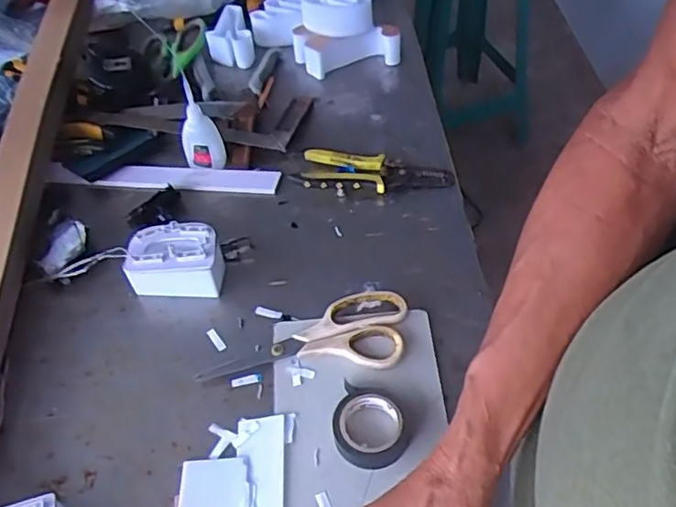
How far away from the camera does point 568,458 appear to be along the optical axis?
0.290 metres

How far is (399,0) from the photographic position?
113.7 centimetres

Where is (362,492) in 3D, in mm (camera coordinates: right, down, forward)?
(18, 179, 466)

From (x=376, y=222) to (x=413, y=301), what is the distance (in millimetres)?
111

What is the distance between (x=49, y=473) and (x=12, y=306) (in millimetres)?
181

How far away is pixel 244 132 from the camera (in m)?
0.725

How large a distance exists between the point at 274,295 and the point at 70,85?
16.80 inches

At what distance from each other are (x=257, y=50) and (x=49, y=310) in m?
0.456

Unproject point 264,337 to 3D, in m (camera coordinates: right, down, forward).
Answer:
(-0.067, 0.076, 0.564)

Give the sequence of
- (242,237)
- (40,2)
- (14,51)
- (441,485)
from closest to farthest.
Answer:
(441,485) < (242,237) < (14,51) < (40,2)

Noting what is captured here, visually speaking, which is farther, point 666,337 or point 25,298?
point 25,298

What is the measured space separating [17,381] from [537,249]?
1.493 ft

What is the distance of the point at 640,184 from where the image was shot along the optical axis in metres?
0.361

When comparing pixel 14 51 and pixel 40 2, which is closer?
pixel 14 51

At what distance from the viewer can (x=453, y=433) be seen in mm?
351

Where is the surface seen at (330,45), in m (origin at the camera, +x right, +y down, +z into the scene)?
(-0.010, -0.267, 0.800)

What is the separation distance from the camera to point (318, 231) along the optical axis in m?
0.644

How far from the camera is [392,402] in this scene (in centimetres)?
49.2

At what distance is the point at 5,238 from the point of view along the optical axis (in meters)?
0.627

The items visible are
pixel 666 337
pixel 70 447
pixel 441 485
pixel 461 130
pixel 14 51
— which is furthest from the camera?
pixel 461 130

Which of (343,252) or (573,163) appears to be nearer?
(573,163)

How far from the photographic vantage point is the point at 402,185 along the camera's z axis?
2.209 feet

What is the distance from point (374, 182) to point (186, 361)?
270 millimetres
